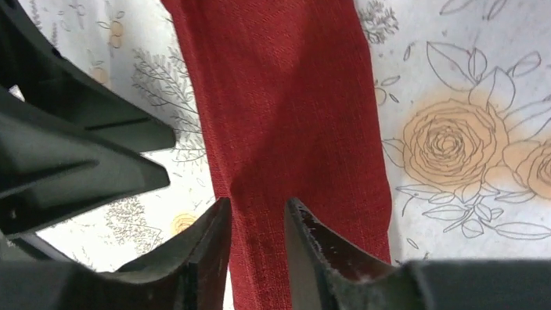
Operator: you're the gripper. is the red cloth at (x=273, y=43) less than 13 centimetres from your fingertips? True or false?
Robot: True.
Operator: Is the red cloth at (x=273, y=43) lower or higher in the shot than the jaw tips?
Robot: Higher.
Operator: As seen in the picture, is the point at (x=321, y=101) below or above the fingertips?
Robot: Above.
